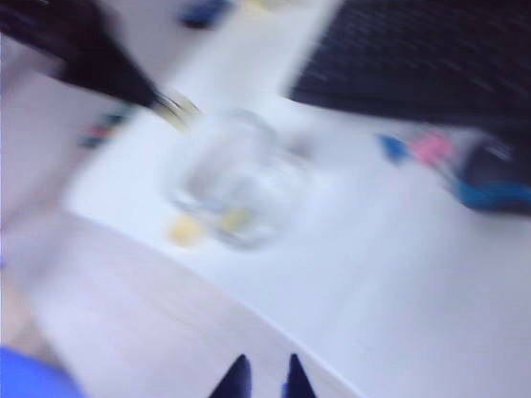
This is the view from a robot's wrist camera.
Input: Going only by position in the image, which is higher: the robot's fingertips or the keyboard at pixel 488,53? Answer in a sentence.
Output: The keyboard at pixel 488,53 is higher in the image.
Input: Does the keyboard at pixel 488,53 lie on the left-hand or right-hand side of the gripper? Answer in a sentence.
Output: The keyboard at pixel 488,53 is positioned to the gripper's right.
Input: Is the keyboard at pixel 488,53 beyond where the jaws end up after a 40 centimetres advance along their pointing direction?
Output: nope
